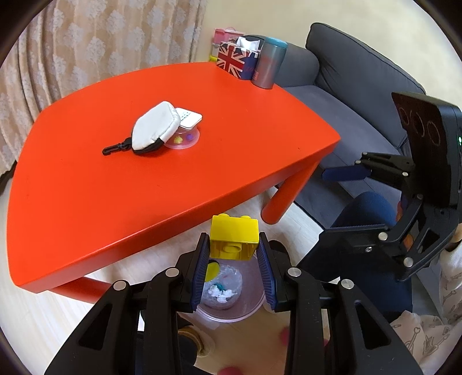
Question: For my depth test, please say which of the grey tumbler and the flag-print box is the farther object.
Answer: flag-print box

Question: So how far away from us is the yellow building block at pixel <234, 238> in this picture, in meters? Number only.
Answer: 0.110

Question: The yellow building block at pixel <234, 238> — how wide is it in reality, in meters? Number only.
Answer: 0.032

Question: What's the spatial distance between the flag-print box at pixel <236, 60> and the yellow building block at pixel <234, 238>, in meters? Number only.
Answer: 0.532

